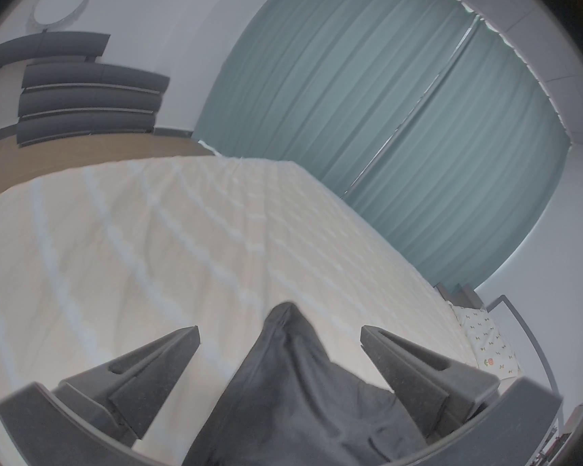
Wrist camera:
Query: What's the distance to the spot at pixel [426, 200] from the camera position? Use a full sentence.
Result: The scene depth at the spot at pixel [426, 200] is 46.8 in.
Query: Next, the distance between the spot at pixel [402, 185] and the spot at pixel [173, 274]. Use a full sentence.
Result: The spot at pixel [402, 185] and the spot at pixel [173, 274] sit about 59.0 in from each other.
Query: What's the distance from my viewpoint to the spot at pixel [402, 185]? Use a full sentence.
Result: In this image, the depth of the spot at pixel [402, 185] is roughly 48.0 in.
Query: distance from camera to the spot at pixel [167, 236]? Use a full sentence.
Result: From the lens, the spot at pixel [167, 236] is about 7.4 in away.
Query: What's farther from the viewpoint: the spot at pixel [173, 274] or the spot at pixel [257, 119]? Use a full sentence.
Result: Out of the spot at pixel [173, 274] and the spot at pixel [257, 119], the one further from the camera is the spot at pixel [257, 119].
Query: Where along the depth axis is the spot at pixel [300, 235], counting from the camera? Use a full sentence.
Result: The z-distance from the camera to the spot at pixel [300, 235] is 15.7 in.
Query: How far from the spot at pixel [167, 236] is the spot at pixel [242, 342]? Reply in plain English.
Result: Straight-line distance, the spot at pixel [242, 342] to the spot at pixel [167, 236]: 6.1 in.
